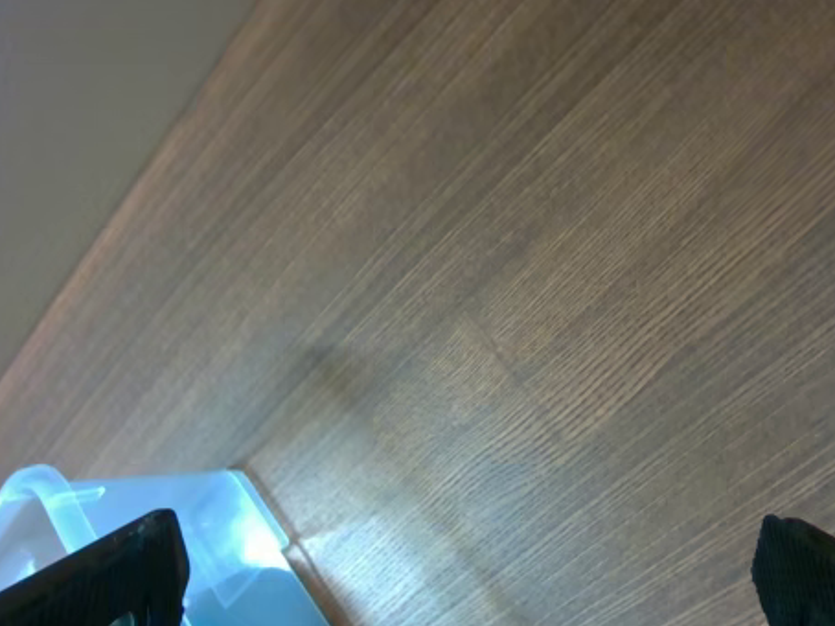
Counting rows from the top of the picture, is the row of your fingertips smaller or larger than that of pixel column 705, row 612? smaller
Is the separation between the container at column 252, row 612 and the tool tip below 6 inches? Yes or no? no
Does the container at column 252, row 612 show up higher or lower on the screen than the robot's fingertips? lower
